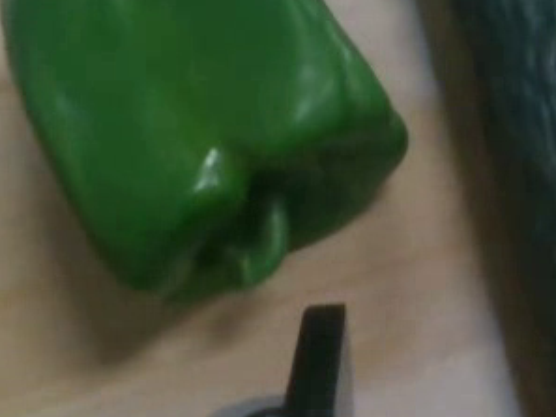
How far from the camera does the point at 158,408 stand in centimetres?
26.0

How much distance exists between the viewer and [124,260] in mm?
211

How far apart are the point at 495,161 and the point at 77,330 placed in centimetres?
10.2

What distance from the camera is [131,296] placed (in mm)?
267

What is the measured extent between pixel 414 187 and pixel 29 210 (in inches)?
3.57

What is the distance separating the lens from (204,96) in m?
0.21

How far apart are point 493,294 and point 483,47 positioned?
5.7 centimetres

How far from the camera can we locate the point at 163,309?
0.27m

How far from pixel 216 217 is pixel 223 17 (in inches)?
1.50

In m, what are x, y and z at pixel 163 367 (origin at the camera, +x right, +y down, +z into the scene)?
(-0.025, 0.036, 0.262)

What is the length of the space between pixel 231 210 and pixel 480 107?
70 mm

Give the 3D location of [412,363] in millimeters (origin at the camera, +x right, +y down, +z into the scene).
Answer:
(30, 35, 256)

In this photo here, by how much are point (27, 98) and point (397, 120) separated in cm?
7.3

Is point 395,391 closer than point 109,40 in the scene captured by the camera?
No

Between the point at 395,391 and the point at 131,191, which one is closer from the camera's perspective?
the point at 131,191

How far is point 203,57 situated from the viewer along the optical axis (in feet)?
0.70

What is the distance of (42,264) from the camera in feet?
0.89

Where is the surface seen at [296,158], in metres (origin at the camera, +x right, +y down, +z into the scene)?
(0.003, -0.010, 0.213)

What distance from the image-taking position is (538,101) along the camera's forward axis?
232 millimetres

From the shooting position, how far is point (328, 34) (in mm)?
214
